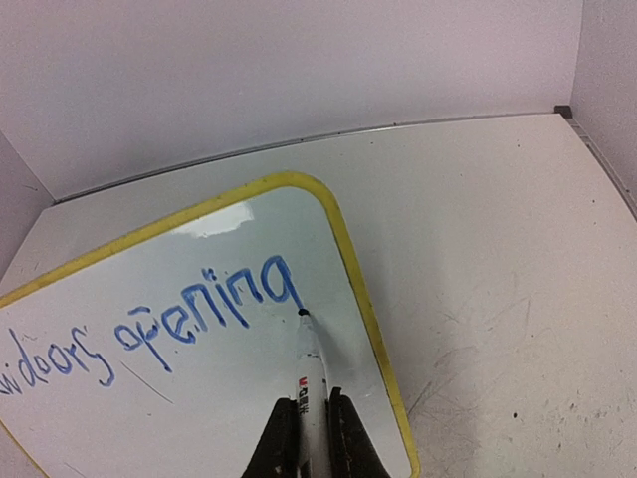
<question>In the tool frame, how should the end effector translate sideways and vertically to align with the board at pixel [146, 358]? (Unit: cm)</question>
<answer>left by 8.2, down by 2.9</answer>
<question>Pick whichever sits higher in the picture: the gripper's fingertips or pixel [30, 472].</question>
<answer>The gripper's fingertips.</answer>
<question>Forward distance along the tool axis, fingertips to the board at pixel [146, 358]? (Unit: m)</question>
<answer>0.046</answer>
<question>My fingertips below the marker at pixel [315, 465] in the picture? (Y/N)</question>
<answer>N.</answer>
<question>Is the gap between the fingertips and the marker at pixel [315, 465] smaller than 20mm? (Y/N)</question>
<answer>N.</answer>
